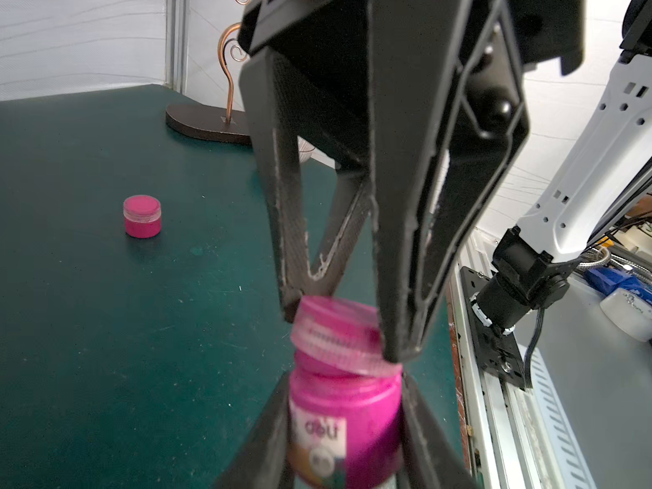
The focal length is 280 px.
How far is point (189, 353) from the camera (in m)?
0.242
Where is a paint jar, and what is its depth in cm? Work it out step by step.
Location: (343, 415)
Edges: (289, 392), (401, 393)
Apparent size = √((401 - 289)² + (393 - 392)²) = 112 px
True size ≈ 2.9 cm
Depth = focal length × true size / apparent size = 280 × 2.9 / 112 = 7.2 cm
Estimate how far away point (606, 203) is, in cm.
30.1
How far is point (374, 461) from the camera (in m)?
0.065
